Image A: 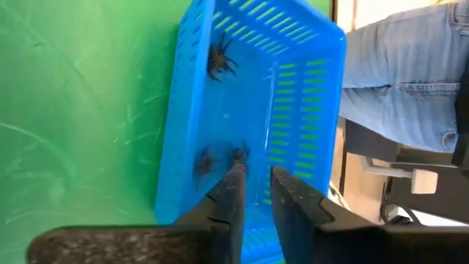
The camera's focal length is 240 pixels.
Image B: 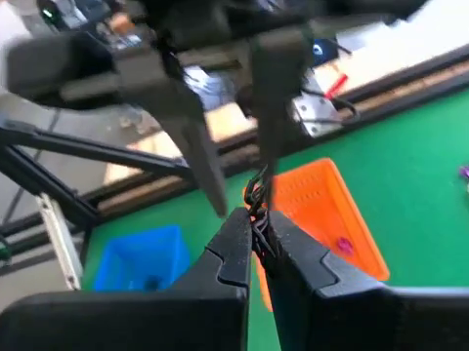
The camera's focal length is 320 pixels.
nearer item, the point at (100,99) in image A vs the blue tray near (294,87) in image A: point at (100,99) in image A
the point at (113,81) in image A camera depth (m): 0.127
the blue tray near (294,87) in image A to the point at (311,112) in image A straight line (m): 0.026
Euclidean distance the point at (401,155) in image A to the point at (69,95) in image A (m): 1.363
